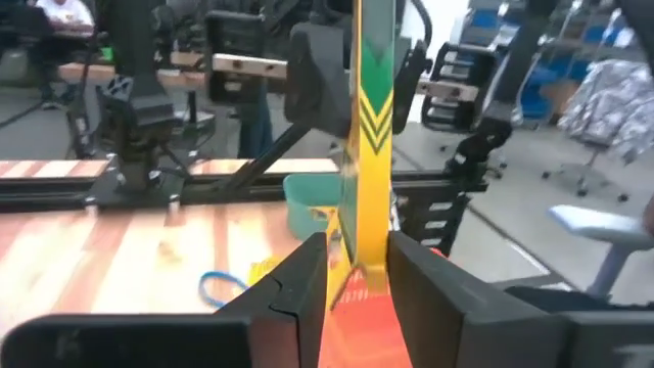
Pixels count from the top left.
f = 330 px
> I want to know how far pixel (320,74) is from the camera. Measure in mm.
174
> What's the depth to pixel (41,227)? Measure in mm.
423
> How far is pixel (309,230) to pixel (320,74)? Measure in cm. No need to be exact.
30
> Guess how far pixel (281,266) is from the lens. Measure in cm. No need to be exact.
8
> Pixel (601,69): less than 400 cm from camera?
yes
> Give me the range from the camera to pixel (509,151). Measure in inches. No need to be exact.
160
